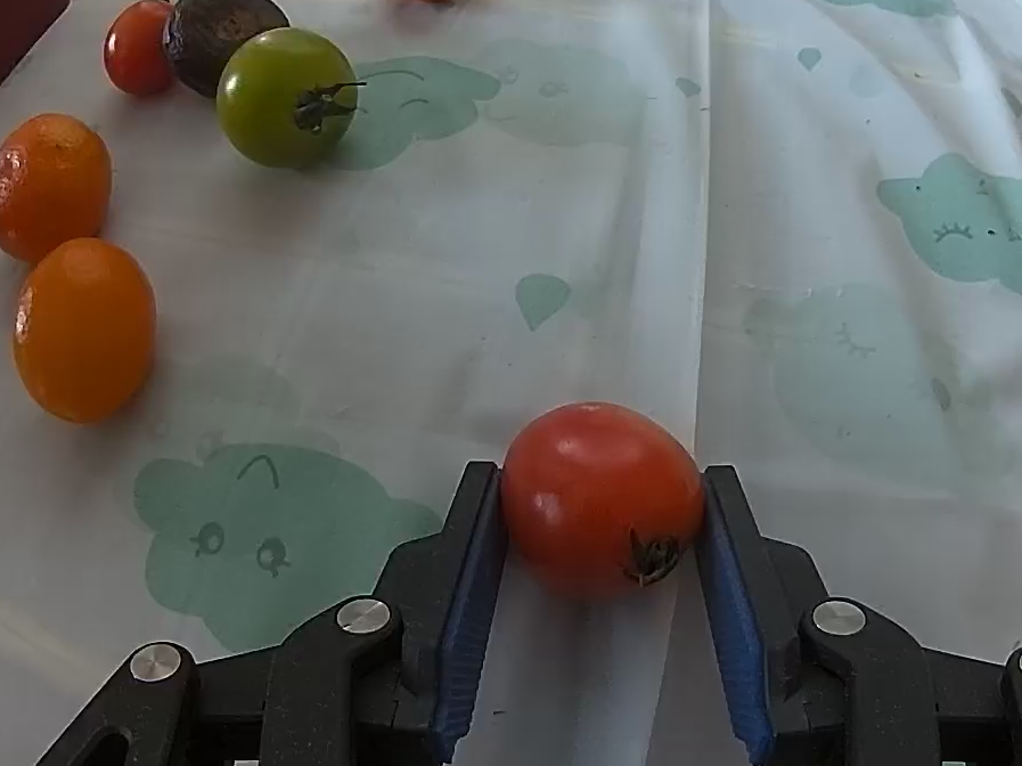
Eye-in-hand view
In the camera image, is it false that the small red tomato located at 596,488 isn't on the dark fruit located at 217,15's left?
[a] yes
[b] no
b
For someone opposite the camera, to bring the small red tomato located at 596,488 closer to the dark fruit located at 217,15, should I say move it to your right or left?
[a] left
[b] right
b
Someone ordered these by distance from the lens, farthest first: the dark fruit located at 217,15, then the small red tomato located at 596,488. Is that correct or wrong?
[a] correct
[b] wrong
a
